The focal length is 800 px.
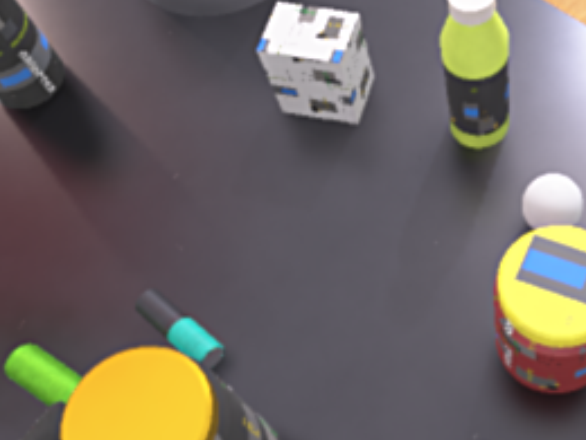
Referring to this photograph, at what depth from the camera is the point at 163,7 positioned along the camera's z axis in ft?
2.485

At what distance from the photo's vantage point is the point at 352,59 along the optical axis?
2.009ft

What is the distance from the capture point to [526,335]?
439mm

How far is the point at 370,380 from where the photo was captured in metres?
0.539

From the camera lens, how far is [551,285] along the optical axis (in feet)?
1.442

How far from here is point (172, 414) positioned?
1.345 feet

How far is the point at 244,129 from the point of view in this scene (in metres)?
0.672

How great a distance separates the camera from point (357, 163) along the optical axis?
0.630 m

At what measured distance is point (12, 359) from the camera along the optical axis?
0.585 meters
